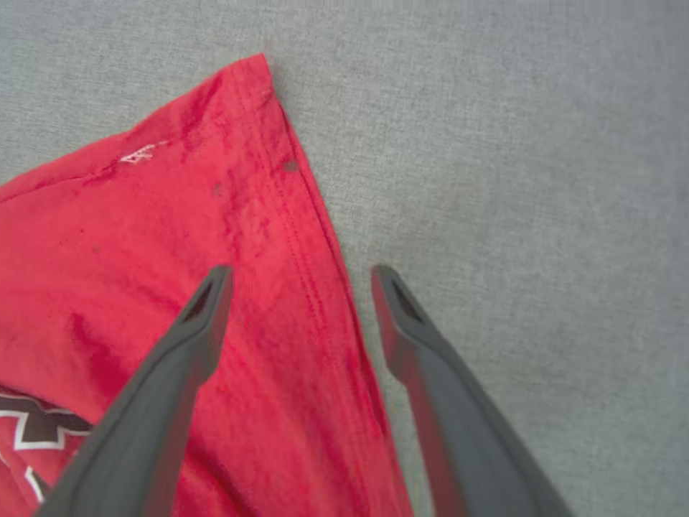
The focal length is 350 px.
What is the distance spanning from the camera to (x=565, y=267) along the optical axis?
0.178 m

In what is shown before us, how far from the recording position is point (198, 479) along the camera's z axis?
149 millimetres

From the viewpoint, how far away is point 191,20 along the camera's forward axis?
18.3 centimetres

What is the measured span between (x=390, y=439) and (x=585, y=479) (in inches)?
3.72

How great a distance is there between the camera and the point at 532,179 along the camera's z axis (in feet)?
0.591

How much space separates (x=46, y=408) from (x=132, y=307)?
0.060 metres

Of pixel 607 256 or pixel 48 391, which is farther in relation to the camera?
pixel 607 256

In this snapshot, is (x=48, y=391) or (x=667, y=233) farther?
(x=667, y=233)

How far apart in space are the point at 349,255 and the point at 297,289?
0.099 feet

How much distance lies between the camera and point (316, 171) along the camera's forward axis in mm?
175

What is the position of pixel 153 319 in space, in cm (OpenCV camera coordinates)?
(-9.3, 3.0, 16.0)

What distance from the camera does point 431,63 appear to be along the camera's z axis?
0.186 meters

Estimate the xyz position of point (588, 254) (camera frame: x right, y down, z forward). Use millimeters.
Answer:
(114, -2, 179)

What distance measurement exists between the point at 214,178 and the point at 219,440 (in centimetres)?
12.5

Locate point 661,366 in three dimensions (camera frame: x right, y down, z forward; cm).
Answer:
(14.8, 5.1, 17.8)

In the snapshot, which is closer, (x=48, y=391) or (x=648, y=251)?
(x=48, y=391)

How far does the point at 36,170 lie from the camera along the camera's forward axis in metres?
0.164

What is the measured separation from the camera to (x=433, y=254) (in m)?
0.174

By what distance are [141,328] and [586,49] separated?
0.267m

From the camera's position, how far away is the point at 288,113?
0.178m

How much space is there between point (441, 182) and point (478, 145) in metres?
0.026
